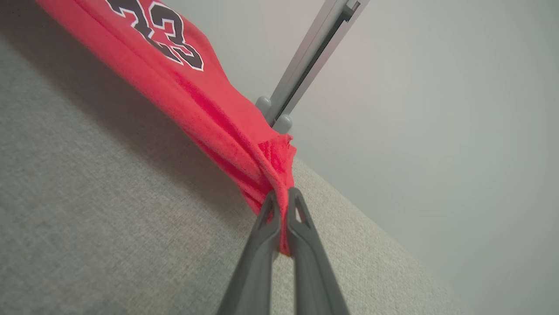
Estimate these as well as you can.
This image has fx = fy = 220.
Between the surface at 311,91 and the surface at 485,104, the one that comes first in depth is the surface at 485,104.
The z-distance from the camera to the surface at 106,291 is 91 mm.
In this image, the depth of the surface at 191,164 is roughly 153 mm.
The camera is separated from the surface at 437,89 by 390 mm.
